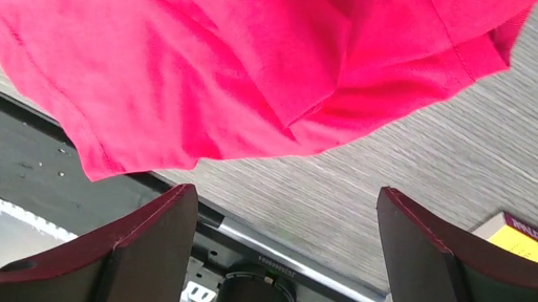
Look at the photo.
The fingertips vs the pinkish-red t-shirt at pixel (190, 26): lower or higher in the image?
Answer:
Lower.
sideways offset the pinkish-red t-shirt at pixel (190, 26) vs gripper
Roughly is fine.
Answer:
Left by 5 centimeters.
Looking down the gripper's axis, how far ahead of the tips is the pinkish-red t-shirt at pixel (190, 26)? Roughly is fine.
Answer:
11 centimeters.
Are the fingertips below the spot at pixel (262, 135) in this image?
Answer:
Yes.
